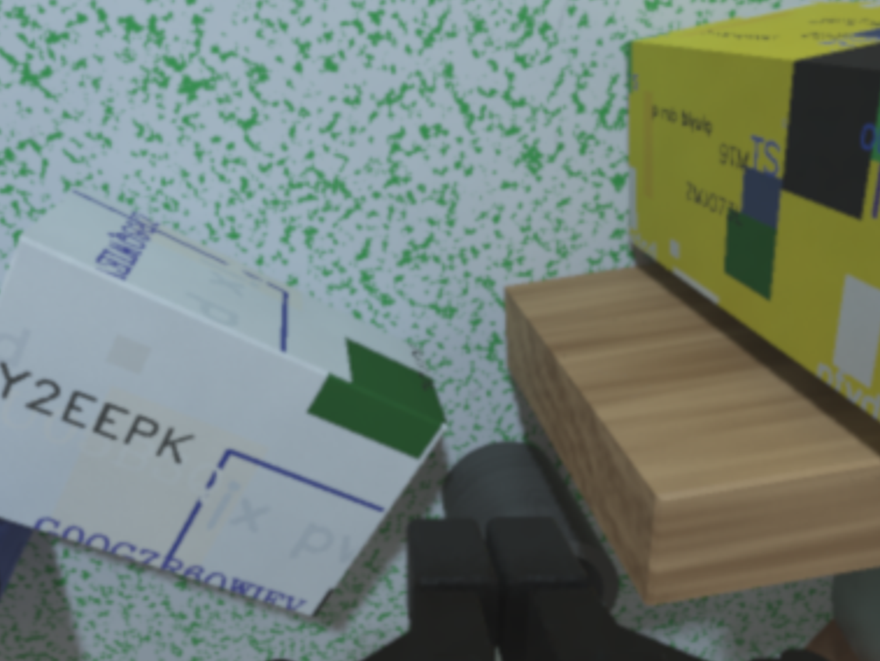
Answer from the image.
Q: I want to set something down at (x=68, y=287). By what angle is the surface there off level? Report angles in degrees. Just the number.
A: 0
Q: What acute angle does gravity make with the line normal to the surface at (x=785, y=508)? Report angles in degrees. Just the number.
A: 0
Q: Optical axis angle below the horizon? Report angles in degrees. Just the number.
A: 63
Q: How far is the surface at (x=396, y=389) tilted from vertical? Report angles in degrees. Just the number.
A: 1
